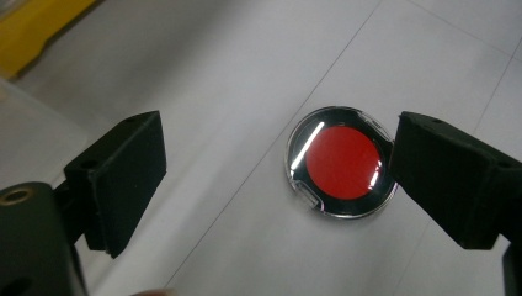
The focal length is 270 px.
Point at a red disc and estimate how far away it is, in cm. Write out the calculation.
Location: (342, 158)
Endpoints: (310, 146), (376, 179)
Size in pixels = √((376 - 310)² + (179 - 146)²) = 74 px
Actual size ≈ 3.9 cm
Depth = focal length × actual size / size in pixels = 270 × 3.9 / 74 = 14.2 cm
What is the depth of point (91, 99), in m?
0.16
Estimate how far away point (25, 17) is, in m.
0.14
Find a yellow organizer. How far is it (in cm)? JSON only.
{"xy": [37, 17], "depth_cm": 14.7}
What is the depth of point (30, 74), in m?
0.16
